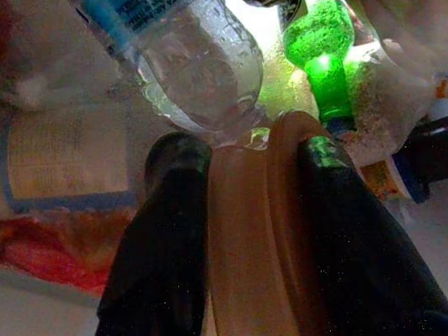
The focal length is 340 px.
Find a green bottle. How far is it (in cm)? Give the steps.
Position in the image: (318, 40)
Edges: (318, 0), (319, 111)
Size in the image = √((319 - 318)² + (111 - 0)²) = 111 px
True size ≈ 10.2 cm
Distance = focal length · true size / size in the image = 340 · 10.2 / 111 = 31.2 cm
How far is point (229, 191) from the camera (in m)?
0.079
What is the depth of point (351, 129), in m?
0.314
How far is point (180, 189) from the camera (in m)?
0.070
